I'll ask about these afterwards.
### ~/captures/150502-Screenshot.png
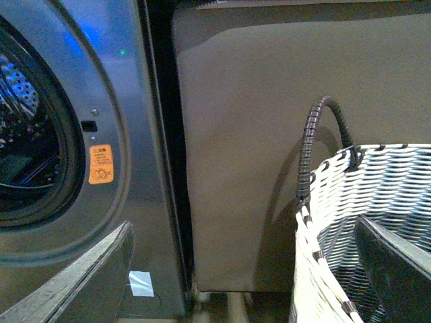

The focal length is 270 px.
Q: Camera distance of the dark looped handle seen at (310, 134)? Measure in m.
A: 0.248 metres
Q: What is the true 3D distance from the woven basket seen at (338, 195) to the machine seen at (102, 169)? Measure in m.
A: 0.342 metres
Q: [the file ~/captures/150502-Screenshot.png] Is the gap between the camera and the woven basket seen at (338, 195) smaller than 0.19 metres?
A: nope
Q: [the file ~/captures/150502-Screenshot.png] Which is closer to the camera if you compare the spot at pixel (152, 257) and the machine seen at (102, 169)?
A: the machine seen at (102, 169)
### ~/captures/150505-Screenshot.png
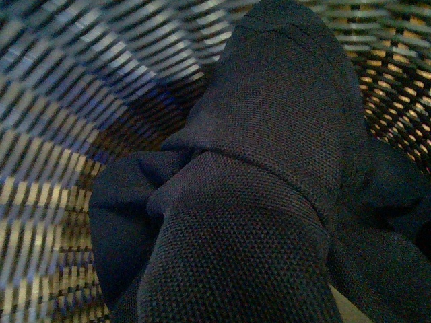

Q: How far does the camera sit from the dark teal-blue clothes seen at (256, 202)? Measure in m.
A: 0.063 metres
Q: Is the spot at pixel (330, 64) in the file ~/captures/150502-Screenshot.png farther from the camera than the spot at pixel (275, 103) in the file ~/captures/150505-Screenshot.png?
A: yep
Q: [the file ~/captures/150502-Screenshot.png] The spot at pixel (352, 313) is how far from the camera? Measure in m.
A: 0.166 metres
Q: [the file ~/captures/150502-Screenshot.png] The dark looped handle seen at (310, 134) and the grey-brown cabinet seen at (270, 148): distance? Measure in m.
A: 0.131 metres
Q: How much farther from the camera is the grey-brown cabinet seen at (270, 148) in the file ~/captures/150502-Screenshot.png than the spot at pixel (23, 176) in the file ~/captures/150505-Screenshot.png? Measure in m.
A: 0.188 metres
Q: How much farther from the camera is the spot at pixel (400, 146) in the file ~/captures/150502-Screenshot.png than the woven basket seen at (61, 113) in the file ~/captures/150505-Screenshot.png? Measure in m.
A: 0.166 metres
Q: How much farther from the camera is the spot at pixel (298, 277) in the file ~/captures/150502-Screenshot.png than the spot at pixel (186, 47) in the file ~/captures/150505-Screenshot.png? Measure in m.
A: 0.045 metres
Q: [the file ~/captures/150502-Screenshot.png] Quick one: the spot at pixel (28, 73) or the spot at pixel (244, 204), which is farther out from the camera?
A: the spot at pixel (244, 204)
